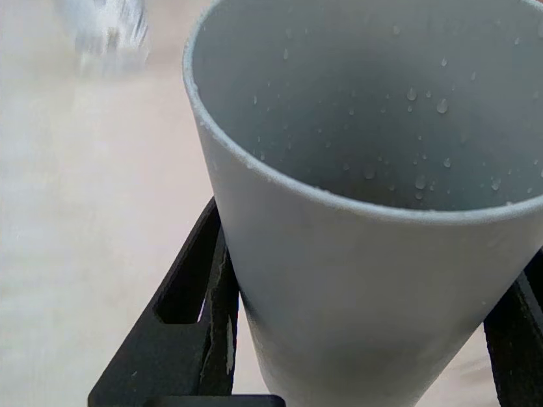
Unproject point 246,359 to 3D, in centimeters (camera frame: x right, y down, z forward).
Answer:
(-1.1, 7.3, 19.9)

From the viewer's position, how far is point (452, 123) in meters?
0.101

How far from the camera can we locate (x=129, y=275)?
231mm

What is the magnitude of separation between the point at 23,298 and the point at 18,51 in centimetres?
32.7

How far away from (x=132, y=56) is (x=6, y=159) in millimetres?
148

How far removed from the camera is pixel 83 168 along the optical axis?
302mm

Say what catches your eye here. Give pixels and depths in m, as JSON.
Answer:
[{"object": "cup", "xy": [405, 169], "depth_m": 0.116}]

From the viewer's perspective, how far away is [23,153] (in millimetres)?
315

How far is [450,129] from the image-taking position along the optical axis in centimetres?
10.2

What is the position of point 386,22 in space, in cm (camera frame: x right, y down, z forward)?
(2.7, -4.2, 9.7)

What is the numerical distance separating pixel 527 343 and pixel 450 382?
129 mm

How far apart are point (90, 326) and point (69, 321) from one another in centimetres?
1.1

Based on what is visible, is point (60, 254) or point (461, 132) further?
point (60, 254)

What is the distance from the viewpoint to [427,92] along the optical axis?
102mm

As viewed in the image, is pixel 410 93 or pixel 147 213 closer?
pixel 410 93

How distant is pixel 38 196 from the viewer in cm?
27.9

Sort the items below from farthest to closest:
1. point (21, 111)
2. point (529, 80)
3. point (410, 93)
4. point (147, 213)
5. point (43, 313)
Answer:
point (21, 111) → point (147, 213) → point (43, 313) → point (410, 93) → point (529, 80)

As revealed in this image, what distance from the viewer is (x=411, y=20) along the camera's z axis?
9.5 cm
